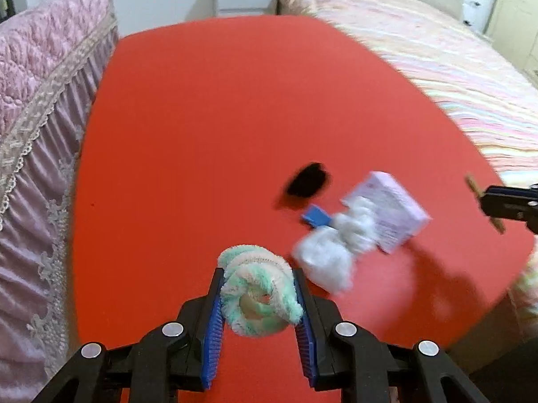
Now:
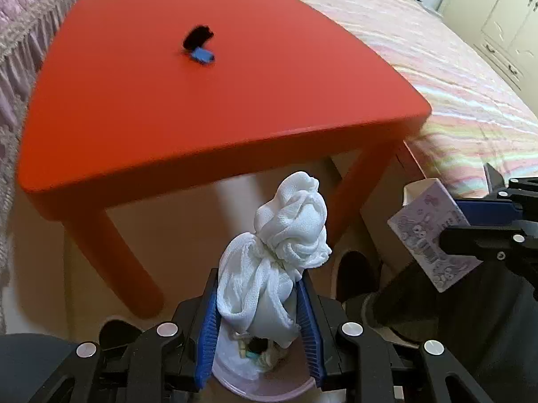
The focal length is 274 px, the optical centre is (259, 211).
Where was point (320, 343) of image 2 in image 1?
on the gripper
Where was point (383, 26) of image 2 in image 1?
[458, 77]
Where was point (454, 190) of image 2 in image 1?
[533, 310]
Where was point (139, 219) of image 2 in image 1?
hidden
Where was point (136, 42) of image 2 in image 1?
[210, 168]
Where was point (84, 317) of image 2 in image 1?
hidden
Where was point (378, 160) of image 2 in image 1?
hidden
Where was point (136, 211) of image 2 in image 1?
hidden
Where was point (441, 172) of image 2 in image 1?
[525, 291]
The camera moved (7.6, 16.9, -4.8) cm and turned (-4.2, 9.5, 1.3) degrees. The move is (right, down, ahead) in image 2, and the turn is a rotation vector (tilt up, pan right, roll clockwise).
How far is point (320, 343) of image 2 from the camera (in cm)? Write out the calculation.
Match in image 1: it moves with the camera, so can't triangulate
Depth ≈ 7.6 cm
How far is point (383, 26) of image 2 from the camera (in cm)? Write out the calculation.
Match in image 1: (458, 77)
Lens distortion: too large to triangulate
Depth ≈ 74.0 cm
